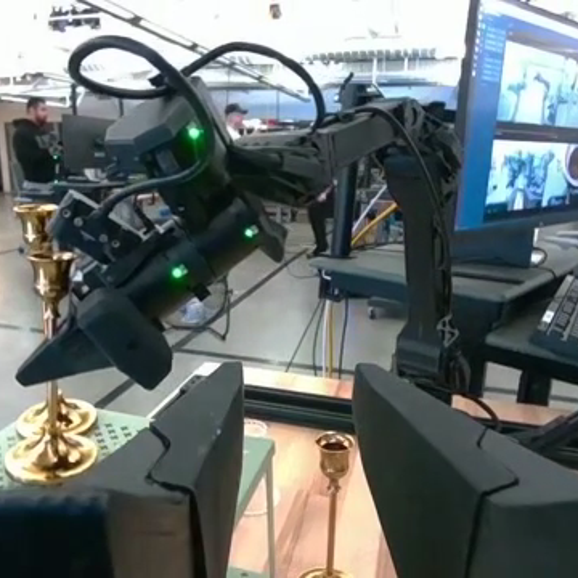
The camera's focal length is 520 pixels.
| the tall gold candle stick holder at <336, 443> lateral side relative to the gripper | right |
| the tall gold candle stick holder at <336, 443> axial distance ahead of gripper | 10in |
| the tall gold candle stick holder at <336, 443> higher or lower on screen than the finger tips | lower |
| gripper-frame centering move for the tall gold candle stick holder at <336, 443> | 2in right, 8in down |
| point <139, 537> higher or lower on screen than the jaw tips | lower |
